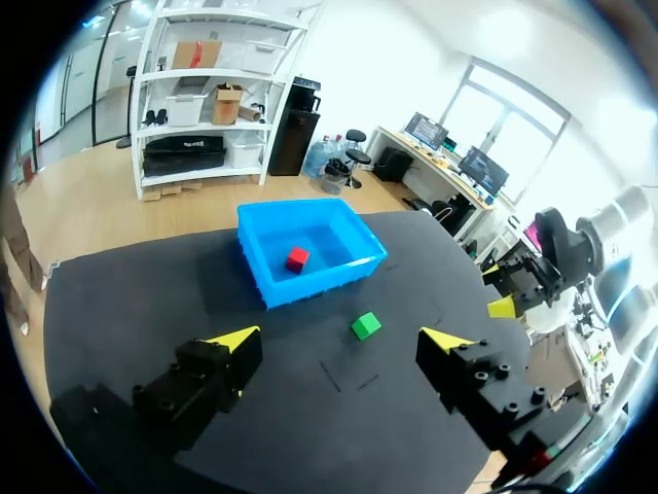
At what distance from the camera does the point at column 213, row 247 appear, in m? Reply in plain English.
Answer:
Depth: 0.34 m.
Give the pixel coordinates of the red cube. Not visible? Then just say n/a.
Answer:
column 296, row 259
